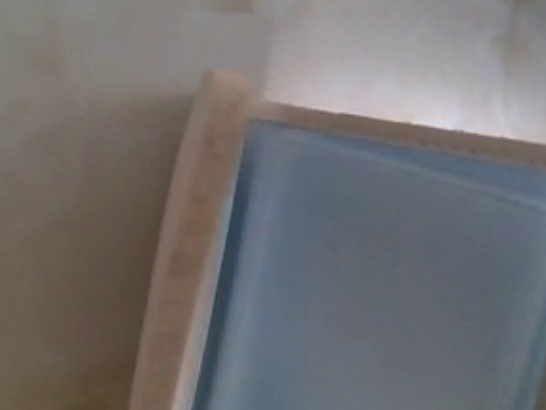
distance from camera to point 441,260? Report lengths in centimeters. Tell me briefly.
Roughly 9.7 cm from the viewpoint.

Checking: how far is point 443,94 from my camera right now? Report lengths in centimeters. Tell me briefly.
Roughly 18.6 cm.

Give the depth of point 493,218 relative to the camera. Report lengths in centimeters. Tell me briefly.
That's 9.4 cm.

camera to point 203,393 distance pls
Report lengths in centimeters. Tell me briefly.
The depth is 12.2 cm.

